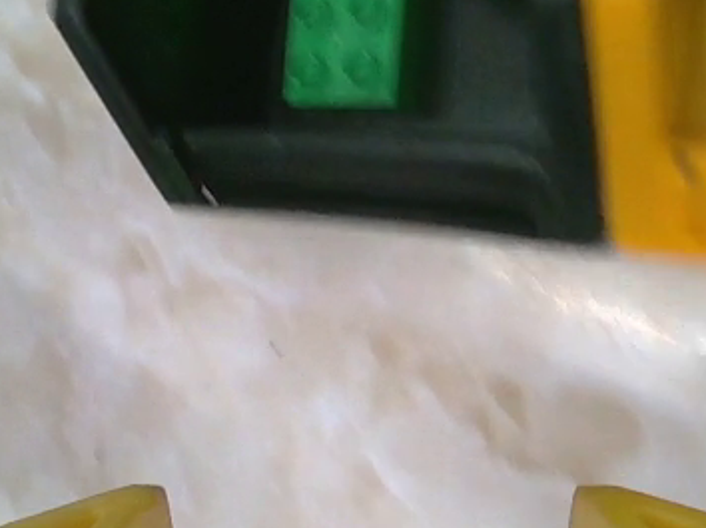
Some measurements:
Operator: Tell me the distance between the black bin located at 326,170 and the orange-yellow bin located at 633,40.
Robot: about 8.1 cm
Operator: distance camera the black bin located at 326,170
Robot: about 18.6 cm
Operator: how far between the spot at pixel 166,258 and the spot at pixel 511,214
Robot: about 13.0 cm
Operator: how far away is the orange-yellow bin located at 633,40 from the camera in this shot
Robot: about 12.6 cm
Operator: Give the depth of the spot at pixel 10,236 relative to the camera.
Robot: about 29.3 cm
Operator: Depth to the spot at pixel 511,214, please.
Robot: about 17.2 cm
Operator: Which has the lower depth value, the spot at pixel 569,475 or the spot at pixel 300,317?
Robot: the spot at pixel 569,475
